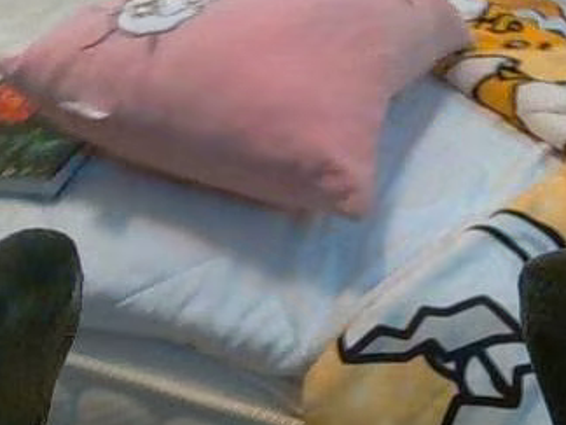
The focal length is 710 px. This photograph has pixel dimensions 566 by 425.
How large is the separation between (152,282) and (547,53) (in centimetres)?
44.8

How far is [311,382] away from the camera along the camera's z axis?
42.4 centimetres

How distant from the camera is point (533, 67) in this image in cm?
64.9

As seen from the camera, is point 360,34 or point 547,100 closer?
point 360,34

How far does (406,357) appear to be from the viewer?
0.409 m

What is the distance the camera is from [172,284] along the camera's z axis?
46.8 cm

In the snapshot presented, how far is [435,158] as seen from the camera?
1.837 ft

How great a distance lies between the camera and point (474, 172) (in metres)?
0.540

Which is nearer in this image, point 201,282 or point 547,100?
point 201,282

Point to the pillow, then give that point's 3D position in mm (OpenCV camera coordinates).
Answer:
(255, 53), at (-18, -101, 452)

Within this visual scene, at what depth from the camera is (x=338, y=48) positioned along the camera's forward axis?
18.75 inches

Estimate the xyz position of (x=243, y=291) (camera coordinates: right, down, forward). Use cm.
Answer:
(-2.6, 5.1, 46.2)

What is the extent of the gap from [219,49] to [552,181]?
0.757 ft

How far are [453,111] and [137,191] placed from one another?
28.7 centimetres

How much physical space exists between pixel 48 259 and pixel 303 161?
34.1 cm

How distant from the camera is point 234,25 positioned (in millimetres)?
467

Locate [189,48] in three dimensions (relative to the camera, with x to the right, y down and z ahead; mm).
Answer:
(-60, -106, 456)

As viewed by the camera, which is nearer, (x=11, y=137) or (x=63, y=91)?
(x=63, y=91)
